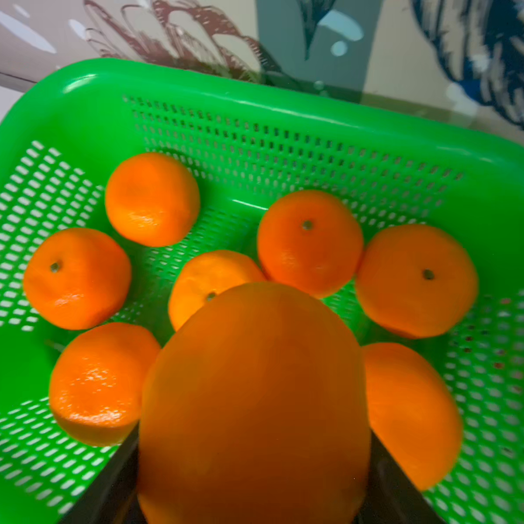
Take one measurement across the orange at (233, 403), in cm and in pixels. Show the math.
Actual size ≈ 5.5 cm
Opposite edges: (143, 403), (365, 403)
Size in the image = 365 − 143 = 222 px
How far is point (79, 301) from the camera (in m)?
0.211
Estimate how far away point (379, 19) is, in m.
0.185
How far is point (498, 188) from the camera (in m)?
0.166
